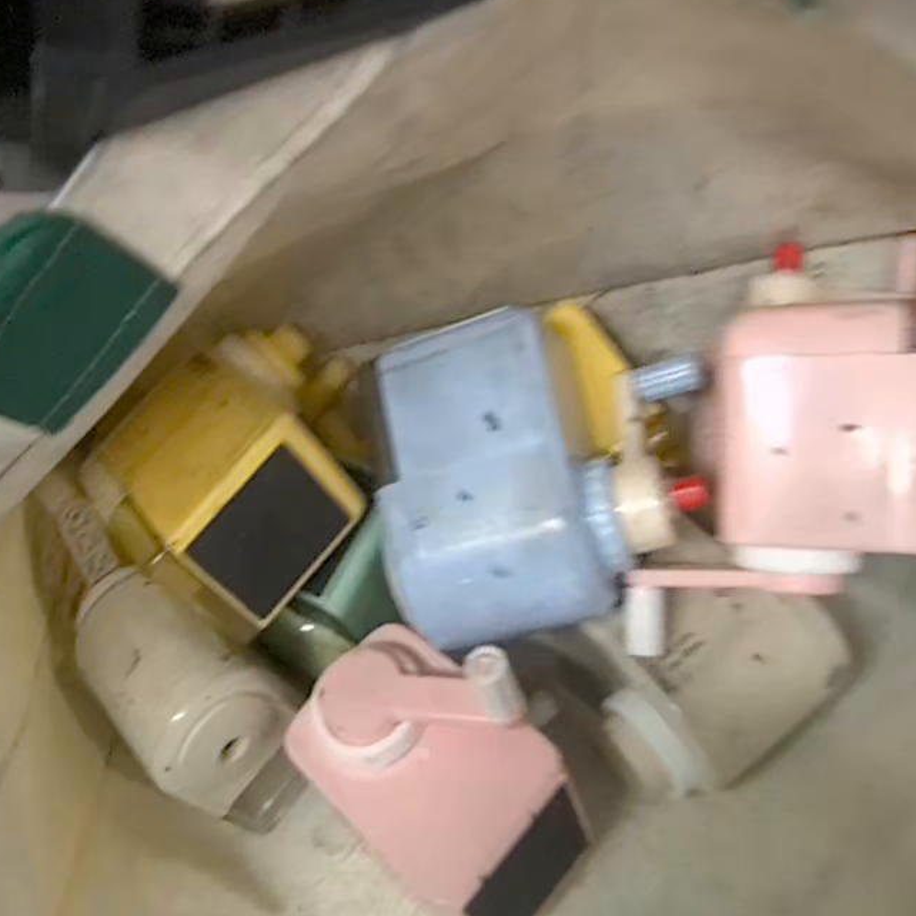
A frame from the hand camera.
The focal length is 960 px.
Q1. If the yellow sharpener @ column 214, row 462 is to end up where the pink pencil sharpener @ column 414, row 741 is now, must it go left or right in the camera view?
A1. Right.

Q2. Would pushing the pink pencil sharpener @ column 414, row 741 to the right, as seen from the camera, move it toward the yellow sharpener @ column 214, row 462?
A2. No.

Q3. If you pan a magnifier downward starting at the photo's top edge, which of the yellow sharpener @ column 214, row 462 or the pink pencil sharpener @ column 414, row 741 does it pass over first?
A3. The yellow sharpener.

